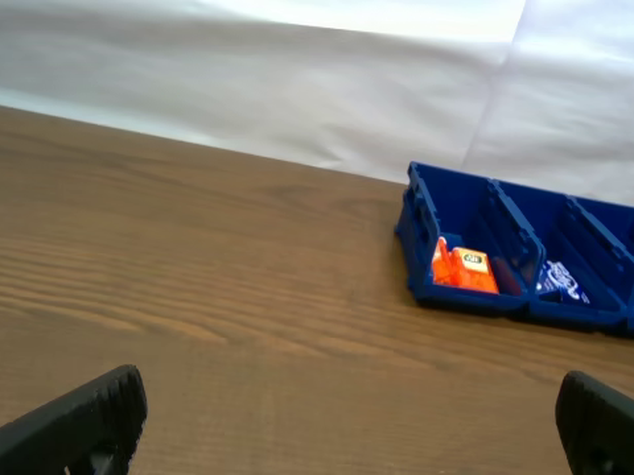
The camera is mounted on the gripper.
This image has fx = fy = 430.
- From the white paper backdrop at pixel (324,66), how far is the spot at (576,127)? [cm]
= 34.7
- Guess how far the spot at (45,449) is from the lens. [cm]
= 7.5
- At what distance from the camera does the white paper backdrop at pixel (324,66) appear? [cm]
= 53.6
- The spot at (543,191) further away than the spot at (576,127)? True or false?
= False
